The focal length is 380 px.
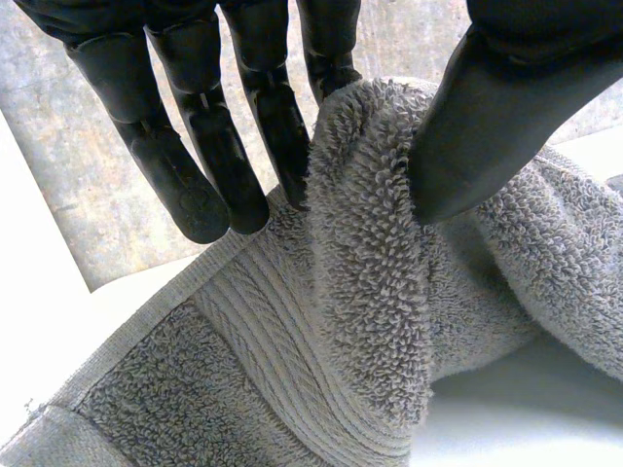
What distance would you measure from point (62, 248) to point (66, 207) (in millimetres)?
65

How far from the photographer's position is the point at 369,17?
0.620m

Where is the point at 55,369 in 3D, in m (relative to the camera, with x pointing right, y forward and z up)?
(-0.275, 0.406, -0.143)

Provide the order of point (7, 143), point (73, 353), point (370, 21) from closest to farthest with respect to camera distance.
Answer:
1. point (73, 353)
2. point (7, 143)
3. point (370, 21)

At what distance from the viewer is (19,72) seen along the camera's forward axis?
0.538 metres

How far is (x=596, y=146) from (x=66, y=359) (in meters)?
0.889

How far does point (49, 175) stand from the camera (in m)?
0.580

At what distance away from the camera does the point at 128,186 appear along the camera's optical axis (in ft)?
1.998

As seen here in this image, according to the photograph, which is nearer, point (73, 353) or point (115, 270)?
point (73, 353)

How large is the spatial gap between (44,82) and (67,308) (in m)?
0.329

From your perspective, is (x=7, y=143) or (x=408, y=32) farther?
(x=408, y=32)

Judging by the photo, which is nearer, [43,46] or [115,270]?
[43,46]

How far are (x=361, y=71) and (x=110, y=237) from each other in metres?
0.500

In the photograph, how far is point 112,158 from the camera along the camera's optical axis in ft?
1.944

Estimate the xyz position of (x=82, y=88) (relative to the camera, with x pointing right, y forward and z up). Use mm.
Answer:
(-340, 559, 220)

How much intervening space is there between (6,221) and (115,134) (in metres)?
0.195

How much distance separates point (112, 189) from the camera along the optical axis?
60.5cm

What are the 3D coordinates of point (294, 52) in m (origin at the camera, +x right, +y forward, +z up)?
(-0.029, 0.609, 0.296)

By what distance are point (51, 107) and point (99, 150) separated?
3.34 inches

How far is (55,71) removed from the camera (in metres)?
0.546

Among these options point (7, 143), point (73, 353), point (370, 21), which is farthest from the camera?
point (370, 21)

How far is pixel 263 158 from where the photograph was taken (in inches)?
25.33

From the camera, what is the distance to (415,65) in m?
0.658
